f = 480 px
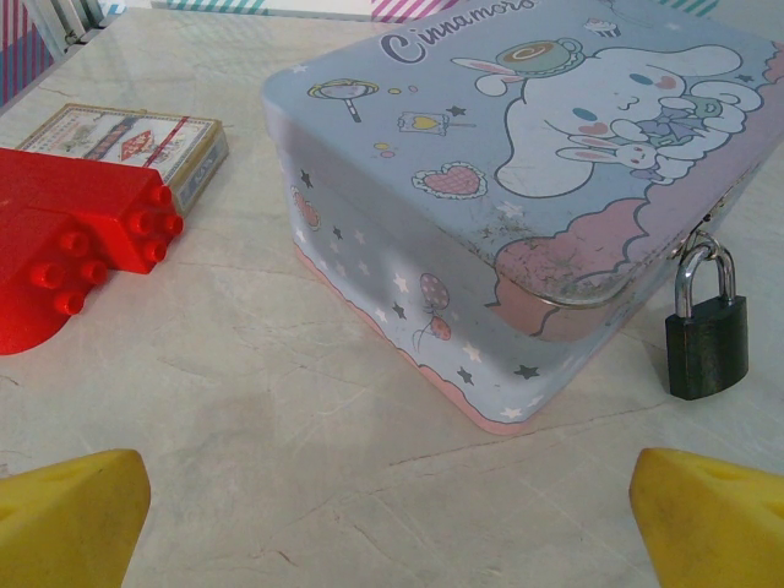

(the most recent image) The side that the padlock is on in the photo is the right.
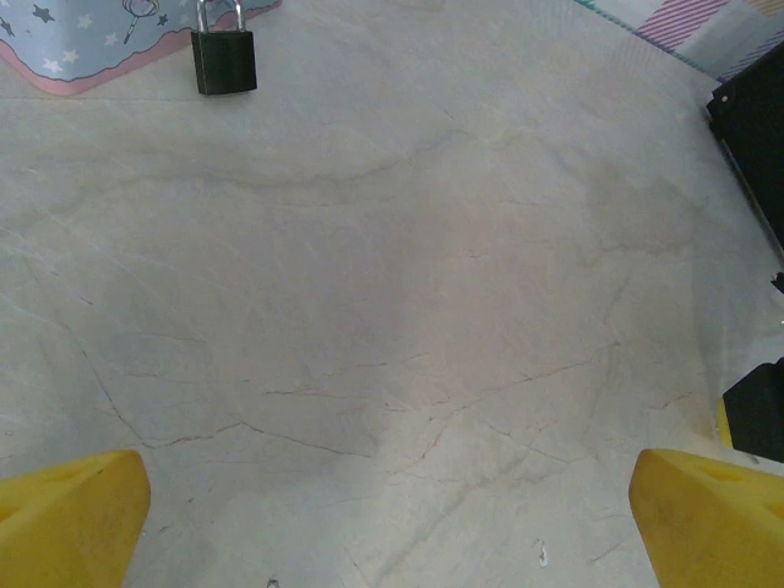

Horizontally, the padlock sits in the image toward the left.
